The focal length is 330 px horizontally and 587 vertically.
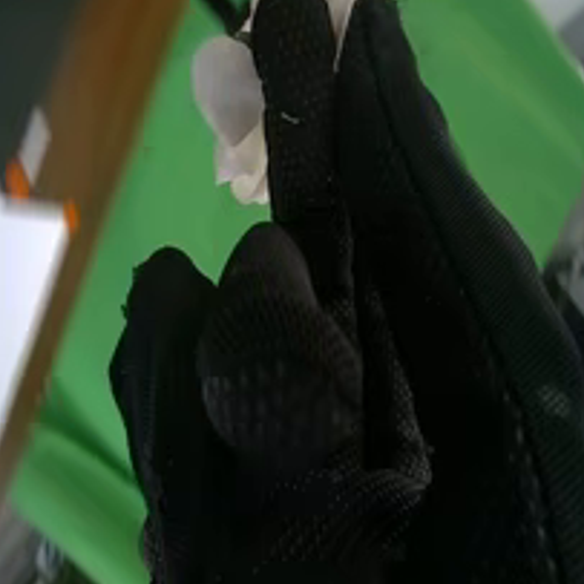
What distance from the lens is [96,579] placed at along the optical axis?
1.231 metres

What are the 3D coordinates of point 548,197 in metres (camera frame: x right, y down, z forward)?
(0.905, -0.189, 1.156)

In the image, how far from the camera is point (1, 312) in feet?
0.798

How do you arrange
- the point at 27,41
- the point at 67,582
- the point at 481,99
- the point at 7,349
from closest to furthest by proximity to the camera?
the point at 27,41
the point at 7,349
the point at 481,99
the point at 67,582

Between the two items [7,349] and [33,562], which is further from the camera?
[33,562]

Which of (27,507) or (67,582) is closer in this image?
(27,507)

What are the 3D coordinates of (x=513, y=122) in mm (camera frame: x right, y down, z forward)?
(779, -337, 1146)

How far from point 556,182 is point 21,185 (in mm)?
1482

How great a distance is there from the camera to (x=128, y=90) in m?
0.296

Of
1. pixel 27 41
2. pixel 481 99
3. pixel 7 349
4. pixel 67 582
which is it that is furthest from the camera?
pixel 67 582

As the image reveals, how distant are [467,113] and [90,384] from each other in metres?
1.488

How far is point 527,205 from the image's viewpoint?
1146mm

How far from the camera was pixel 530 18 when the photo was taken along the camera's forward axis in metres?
1.159

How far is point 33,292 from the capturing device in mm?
269

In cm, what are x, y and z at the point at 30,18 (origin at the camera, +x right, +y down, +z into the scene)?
(-15.4, -9.0, 18.4)

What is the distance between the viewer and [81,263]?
32.7 centimetres

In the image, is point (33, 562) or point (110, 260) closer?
point (110, 260)

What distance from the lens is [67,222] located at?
28.1 cm

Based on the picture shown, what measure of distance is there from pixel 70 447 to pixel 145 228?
58.2 centimetres

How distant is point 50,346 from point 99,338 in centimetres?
101.0

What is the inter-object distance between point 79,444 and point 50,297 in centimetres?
116.8

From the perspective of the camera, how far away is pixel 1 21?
0.555ft

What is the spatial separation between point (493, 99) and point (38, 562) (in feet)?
11.065
